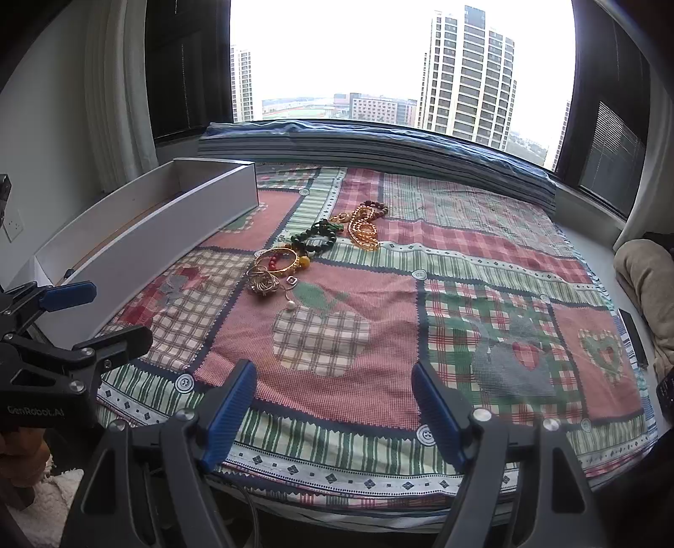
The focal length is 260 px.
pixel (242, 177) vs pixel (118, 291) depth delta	16 centimeters.
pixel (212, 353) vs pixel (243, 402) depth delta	17 centimeters.
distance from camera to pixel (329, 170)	66 centimeters.
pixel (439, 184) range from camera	63 centimeters.
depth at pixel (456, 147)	61 centimeters.
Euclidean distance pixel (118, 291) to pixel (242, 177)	31 centimeters.
